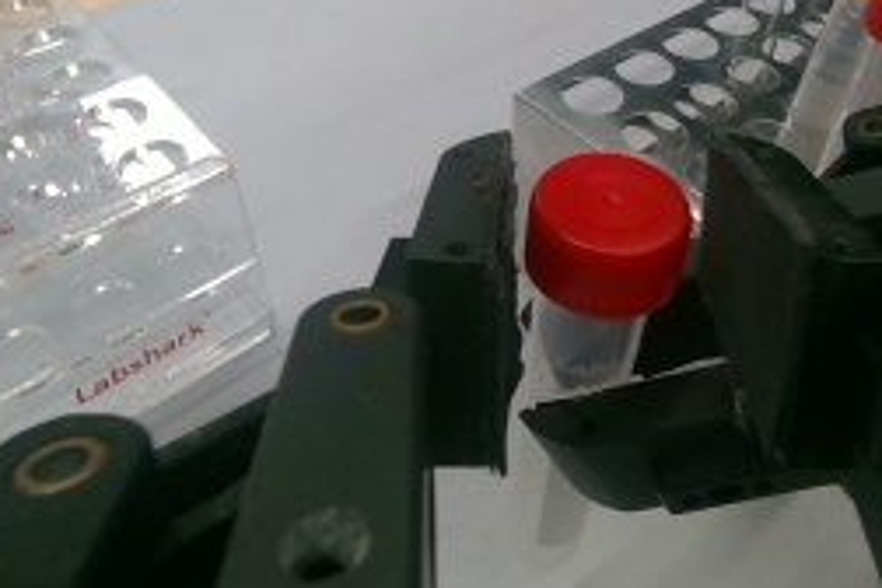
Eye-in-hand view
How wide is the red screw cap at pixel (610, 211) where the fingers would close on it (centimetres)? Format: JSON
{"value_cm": 1.8}

